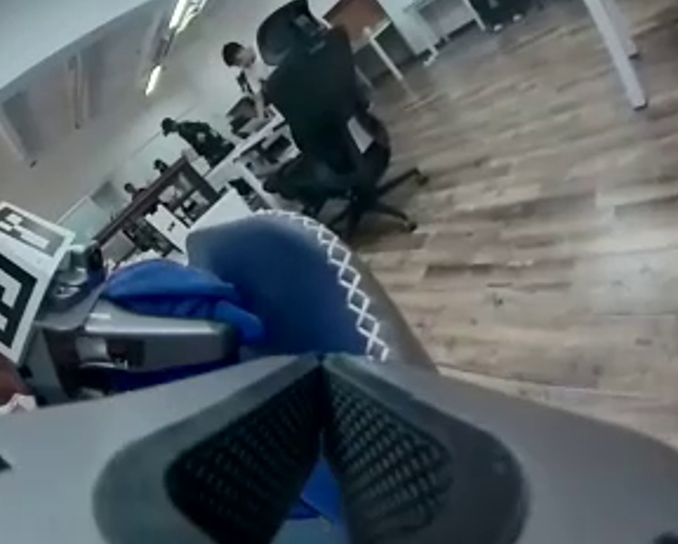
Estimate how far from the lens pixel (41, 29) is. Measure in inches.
approx. 62.0 inches
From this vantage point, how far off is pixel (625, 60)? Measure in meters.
approx. 0.958 meters
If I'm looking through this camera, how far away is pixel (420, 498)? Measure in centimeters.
approx. 8.9 centimeters
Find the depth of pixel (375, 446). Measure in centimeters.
approx. 9.8 centimeters
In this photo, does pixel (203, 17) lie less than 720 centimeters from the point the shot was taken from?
yes
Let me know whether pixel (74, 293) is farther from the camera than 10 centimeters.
yes
